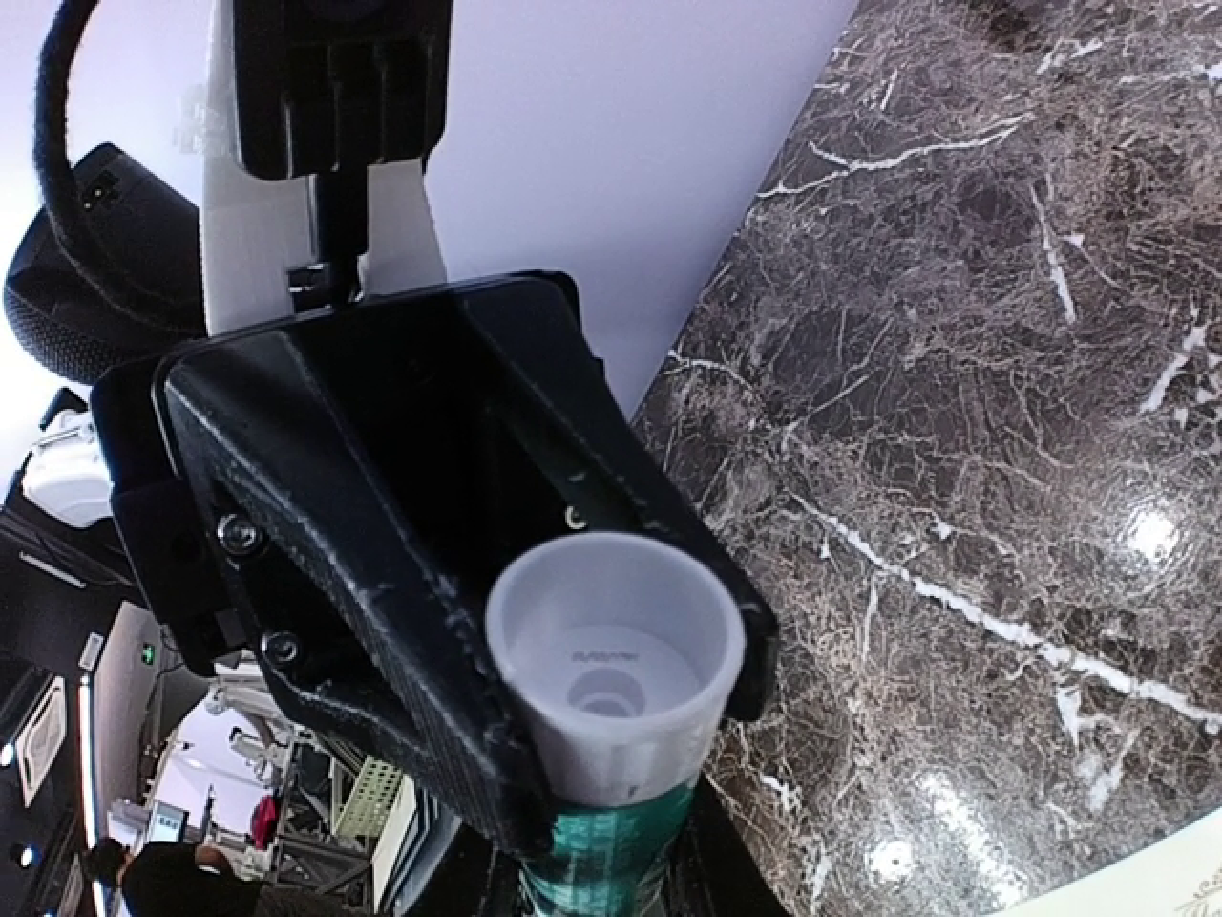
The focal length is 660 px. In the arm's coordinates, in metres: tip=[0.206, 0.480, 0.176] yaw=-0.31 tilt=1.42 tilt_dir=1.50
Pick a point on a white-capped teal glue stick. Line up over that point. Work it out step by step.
White-capped teal glue stick: at (617, 640)
Spot straight below the gripper: (595, 792)
Offset right in the image ≈ 0.043 m
Offset up in the image ≈ -0.003 m
Image right, in the arm's axes = (cos(yaw), sin(yaw)) = (cos(-0.31), sin(-0.31)) = (0.952, -0.305)
Image up, in the arm's axes = (-sin(yaw), cos(yaw)) = (0.305, 0.952)
Move = offset right · image right + offset up · image up = 0.043 · (0.952, -0.305) + (-0.003) · (0.305, 0.952) = (0.040, -0.016) m
Goal = tip + move = (0.206, 0.480) + (0.040, -0.016) = (0.246, 0.464) m
Distance to move = √(0.040² + (-0.016)²) = 0.043 m
Already lined up (within 0.02 m)? 0.043 ≥ 0.02, so no
